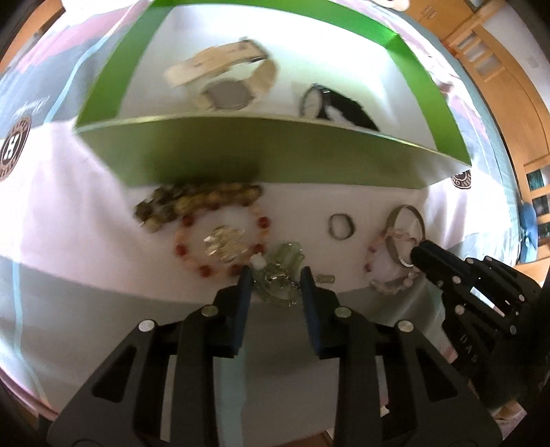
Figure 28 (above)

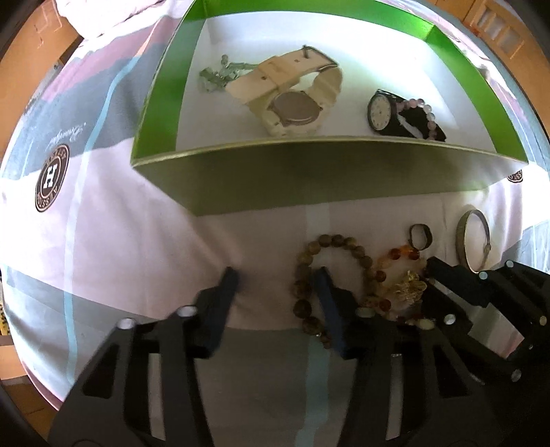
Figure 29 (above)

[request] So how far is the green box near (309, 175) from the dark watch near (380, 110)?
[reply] About 3.9 inches, straight-line.
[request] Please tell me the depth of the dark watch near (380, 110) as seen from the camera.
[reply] 5.0 inches from the camera.
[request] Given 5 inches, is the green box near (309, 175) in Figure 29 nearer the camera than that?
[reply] yes
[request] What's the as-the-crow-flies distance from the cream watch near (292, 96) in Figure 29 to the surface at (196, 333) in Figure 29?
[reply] Best guess: 5.8 inches.
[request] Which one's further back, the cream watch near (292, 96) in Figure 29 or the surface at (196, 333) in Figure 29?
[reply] The cream watch near (292, 96) in Figure 29 is the farther one.
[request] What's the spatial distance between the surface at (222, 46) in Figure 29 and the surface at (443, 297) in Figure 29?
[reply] Best guess: 11.2 inches.
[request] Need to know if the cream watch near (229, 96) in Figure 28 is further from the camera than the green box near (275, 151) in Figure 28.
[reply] yes
